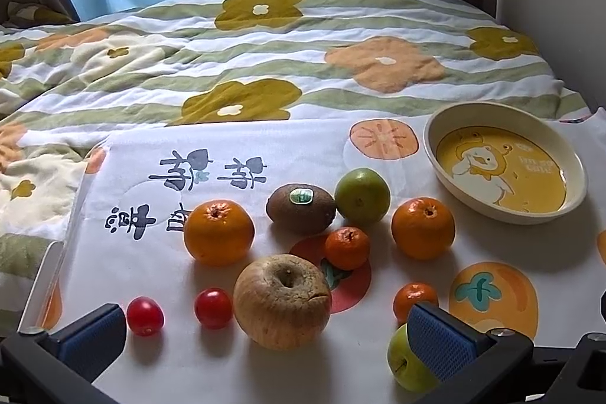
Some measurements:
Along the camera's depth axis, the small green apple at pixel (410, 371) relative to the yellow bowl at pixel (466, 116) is closer.
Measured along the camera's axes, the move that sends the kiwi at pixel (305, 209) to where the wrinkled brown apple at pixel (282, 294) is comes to 2 centimeters left, 6 centimeters down and 9 centimeters back.
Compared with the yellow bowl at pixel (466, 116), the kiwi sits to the left in the photo.
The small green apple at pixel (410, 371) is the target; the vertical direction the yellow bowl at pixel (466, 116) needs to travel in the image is down.
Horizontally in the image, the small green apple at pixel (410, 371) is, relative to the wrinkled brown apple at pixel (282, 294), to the right.
